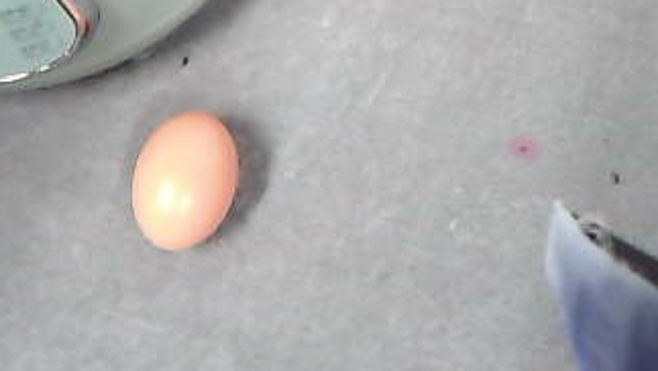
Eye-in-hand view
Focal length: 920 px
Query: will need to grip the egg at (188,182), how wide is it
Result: 4.3 cm
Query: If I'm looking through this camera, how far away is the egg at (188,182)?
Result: 36.7 cm
